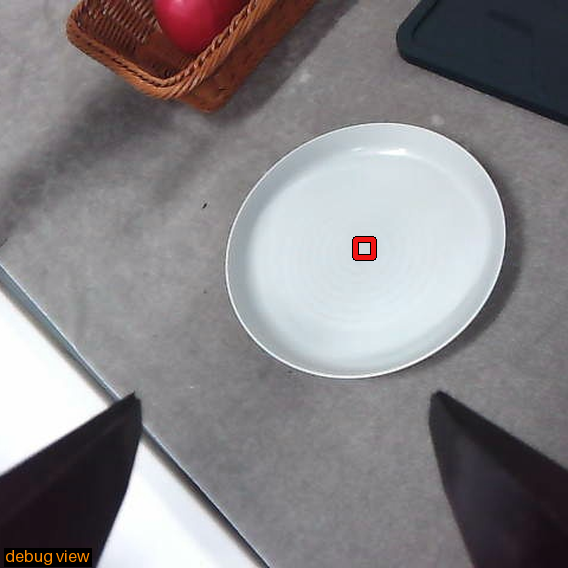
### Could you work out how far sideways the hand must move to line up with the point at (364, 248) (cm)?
5.4 cm to the right.

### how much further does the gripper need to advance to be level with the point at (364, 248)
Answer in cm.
24.2 cm.

